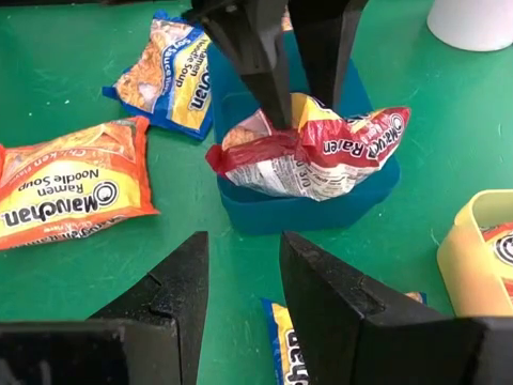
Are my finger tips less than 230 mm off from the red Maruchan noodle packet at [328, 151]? Yes
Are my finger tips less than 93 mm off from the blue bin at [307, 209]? No
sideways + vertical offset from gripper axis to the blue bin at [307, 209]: Right by 54 mm and down by 47 mm
